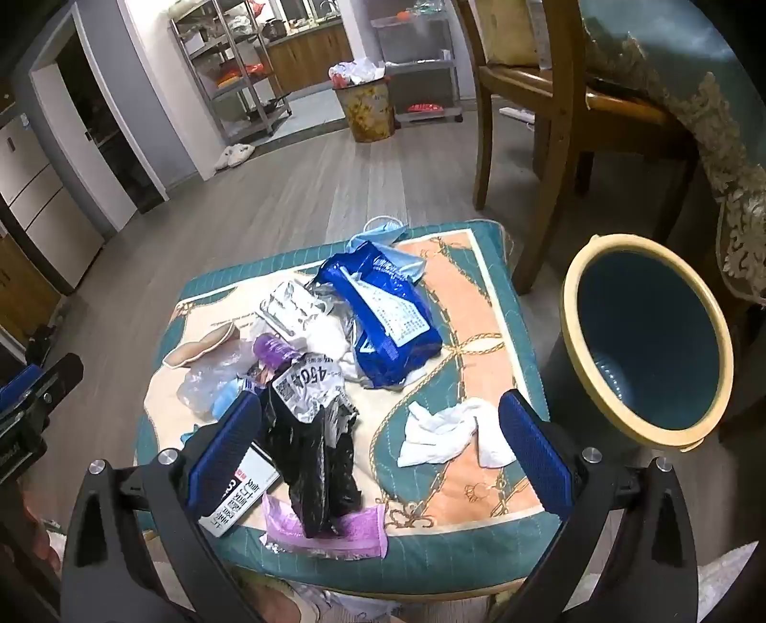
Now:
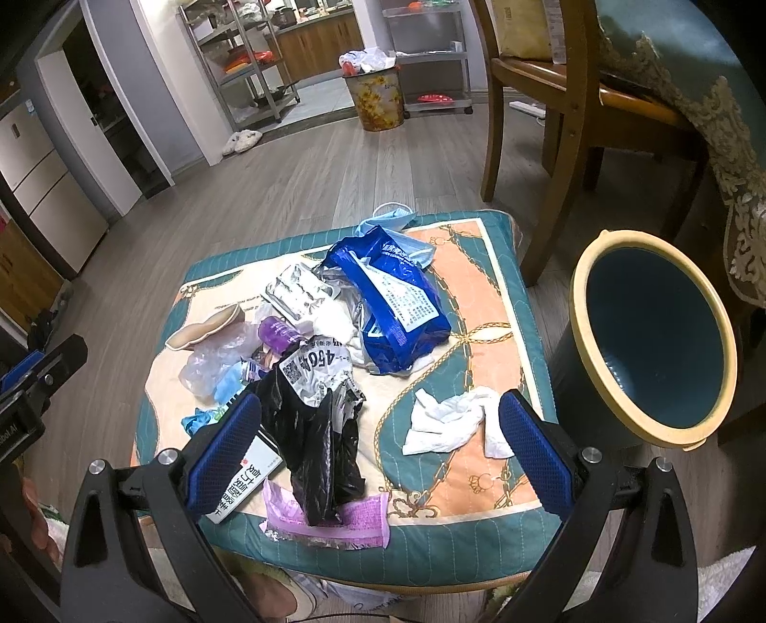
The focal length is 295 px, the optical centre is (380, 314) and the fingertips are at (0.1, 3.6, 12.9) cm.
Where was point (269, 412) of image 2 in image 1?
[264, 428]
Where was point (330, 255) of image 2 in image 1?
[321, 271]
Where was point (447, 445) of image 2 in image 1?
[441, 456]
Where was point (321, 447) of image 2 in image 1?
[315, 462]
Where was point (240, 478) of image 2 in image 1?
[239, 492]
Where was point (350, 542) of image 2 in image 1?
[348, 553]
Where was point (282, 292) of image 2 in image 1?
[275, 309]
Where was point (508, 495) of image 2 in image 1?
[504, 503]
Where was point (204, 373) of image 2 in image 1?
[202, 390]
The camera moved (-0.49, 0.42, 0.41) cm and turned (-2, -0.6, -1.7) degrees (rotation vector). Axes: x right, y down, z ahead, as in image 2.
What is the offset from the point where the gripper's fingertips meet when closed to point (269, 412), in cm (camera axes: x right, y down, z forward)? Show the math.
In image 1: (264, 428)
Lens distortion: too large to triangulate
Depth ~ 17.4 cm
Right of the camera ~ -7.2 cm
Down from the camera ~ 6.4 cm
Offset = (right, down, depth) - fingertips = (-7.2, 6.4, 17.4) - (0.1, 3.6, 12.9) = (-7.3, 2.8, 4.5) cm
Would closing now pinch that exact spot? no
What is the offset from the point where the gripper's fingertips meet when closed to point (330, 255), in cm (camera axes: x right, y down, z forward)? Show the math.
In image 1: (321, 271)
Lens distortion: small
Without the rotation = (321, 271) rotated by (2, 0.6, 1.7) degrees = (325, 259)
Disparity in x = 325 - 330 = -5 px, too small to triangulate
Depth ~ 30.7 cm
Right of the camera = (x - centre x) * depth / focal length = (330 - 380) * 30.7 / 295 = -5.2 cm
Down from the camera = (y - centre y) * depth / focal length = (255 - 314) * 30.7 / 295 = -6.1 cm
Offset = (right, down, depth) - fingertips = (-5.2, -6.1, 30.7) - (0.1, 3.6, 12.9) = (-5.3, -9.7, 17.8) cm
Would closing now pinch that exact spot? no
